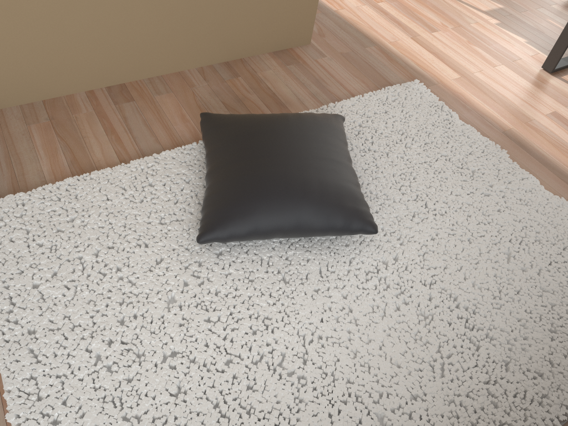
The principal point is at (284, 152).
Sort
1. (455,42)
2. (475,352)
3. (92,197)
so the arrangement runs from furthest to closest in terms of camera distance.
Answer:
(455,42)
(92,197)
(475,352)

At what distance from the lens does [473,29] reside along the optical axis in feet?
9.95

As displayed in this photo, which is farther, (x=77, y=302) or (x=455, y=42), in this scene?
(x=455, y=42)

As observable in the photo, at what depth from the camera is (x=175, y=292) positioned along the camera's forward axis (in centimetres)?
143

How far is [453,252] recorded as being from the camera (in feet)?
5.53

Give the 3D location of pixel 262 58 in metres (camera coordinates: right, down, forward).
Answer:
(-0.11, -0.48, 2.47)

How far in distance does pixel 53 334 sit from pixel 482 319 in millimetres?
1243

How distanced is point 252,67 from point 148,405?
5.22 feet

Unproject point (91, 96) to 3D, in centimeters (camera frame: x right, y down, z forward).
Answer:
(-82, -24, 208)

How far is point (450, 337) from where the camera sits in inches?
57.0

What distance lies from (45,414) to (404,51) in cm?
231

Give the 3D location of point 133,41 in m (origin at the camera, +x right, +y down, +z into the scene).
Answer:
(-0.64, -0.47, 2.07)

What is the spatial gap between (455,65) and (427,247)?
136cm

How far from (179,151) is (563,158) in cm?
169

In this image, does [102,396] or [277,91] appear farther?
[277,91]

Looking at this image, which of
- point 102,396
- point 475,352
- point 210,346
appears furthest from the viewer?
point 475,352

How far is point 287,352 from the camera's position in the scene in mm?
1346

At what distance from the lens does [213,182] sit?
5.34 feet

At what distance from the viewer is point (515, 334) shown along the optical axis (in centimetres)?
148

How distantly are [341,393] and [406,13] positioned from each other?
241 centimetres

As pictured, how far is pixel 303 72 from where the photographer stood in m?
2.43

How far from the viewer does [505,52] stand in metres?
2.86

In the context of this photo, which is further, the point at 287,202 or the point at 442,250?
the point at 442,250
